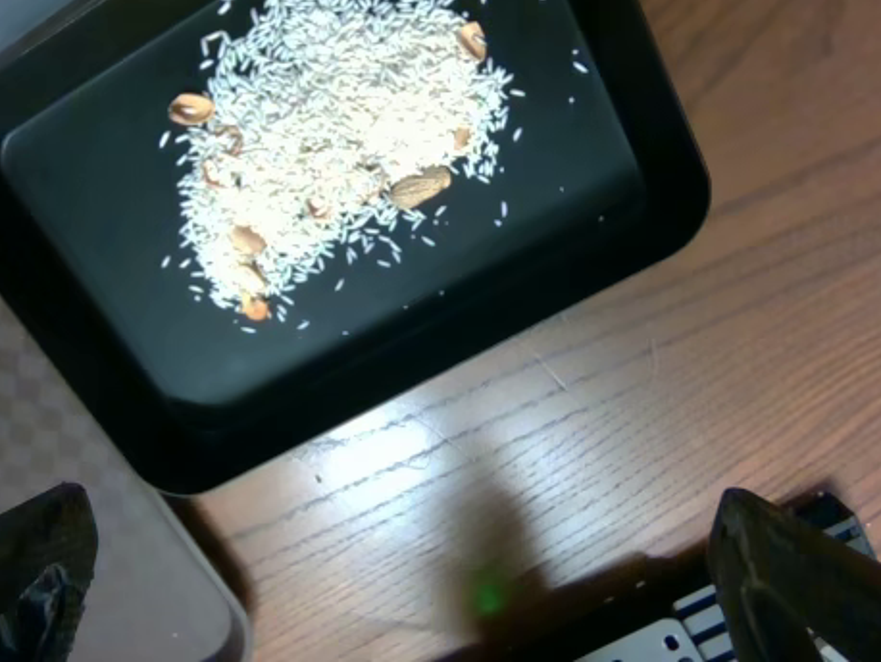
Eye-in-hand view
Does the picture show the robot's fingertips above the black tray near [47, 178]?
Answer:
No
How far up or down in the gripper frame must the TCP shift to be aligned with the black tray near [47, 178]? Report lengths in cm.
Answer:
1.1 centimeters up
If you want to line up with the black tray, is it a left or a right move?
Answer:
Left
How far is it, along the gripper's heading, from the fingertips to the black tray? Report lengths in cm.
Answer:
20.4 centimeters
